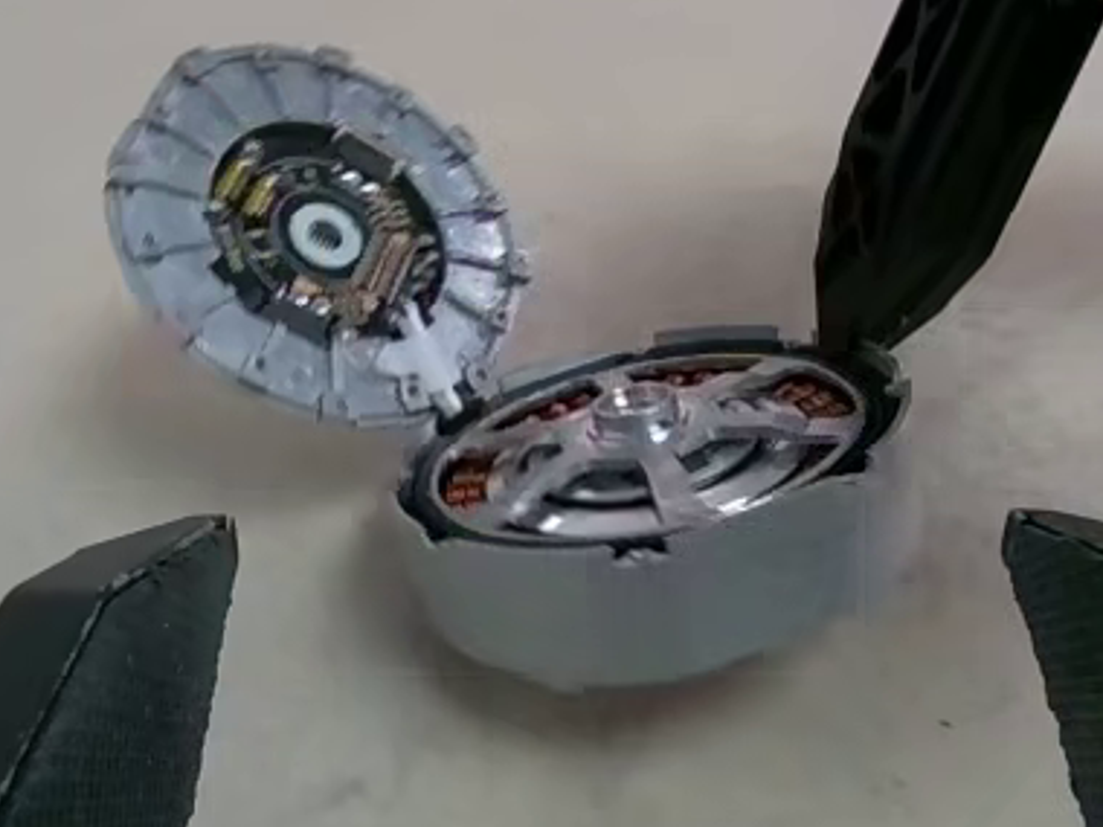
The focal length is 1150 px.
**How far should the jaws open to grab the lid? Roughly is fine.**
8 cm

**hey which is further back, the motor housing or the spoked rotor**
the spoked rotor

